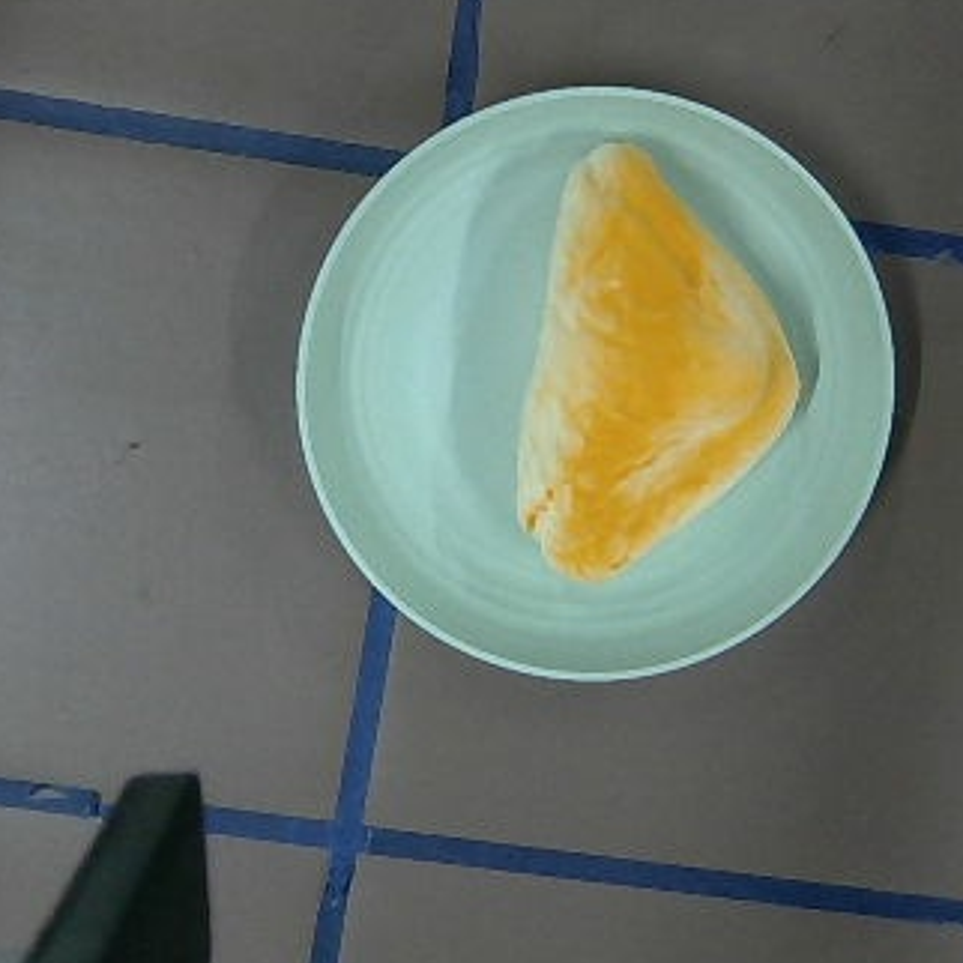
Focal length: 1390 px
[request] Along the gripper's forward direction, how far do the fingertips have left to the green plate at (423, 387), in mm? Reply in plain English.
[reply] Roughly 318 mm.
[request] What direction, left or right, puts the gripper in line with the green plate at (423, 387)? Reply in plain English.
[reply] Confirmed: left.
